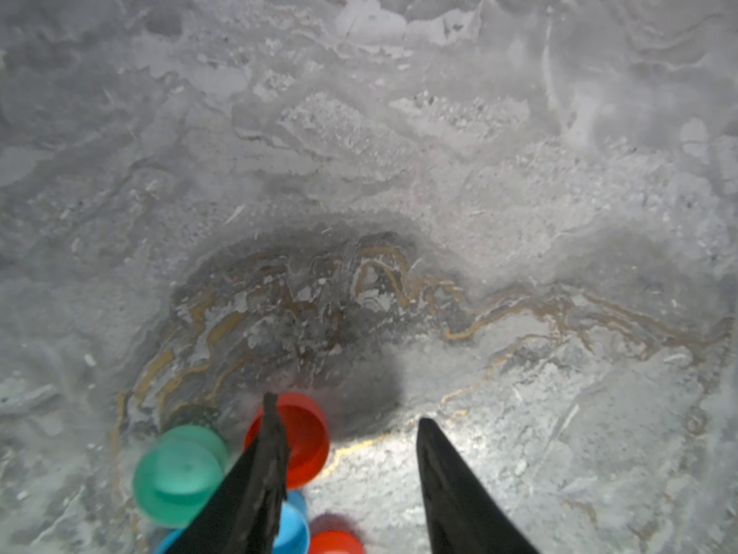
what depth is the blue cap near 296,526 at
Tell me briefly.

I'd say 10.4 cm.

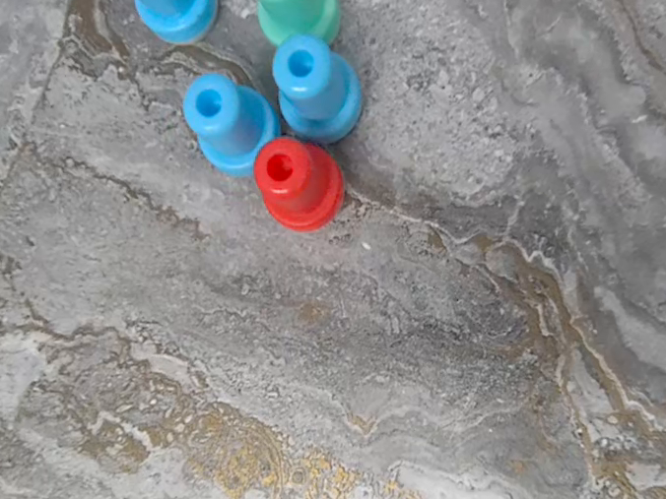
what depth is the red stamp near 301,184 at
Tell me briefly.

I'd say 19.5 cm.

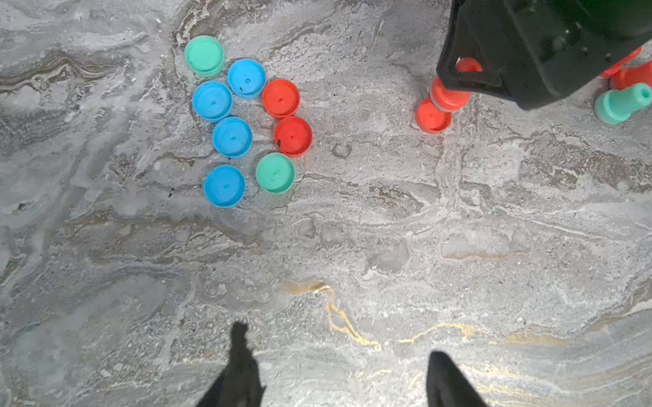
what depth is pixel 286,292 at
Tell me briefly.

I'd say 24.4 cm.

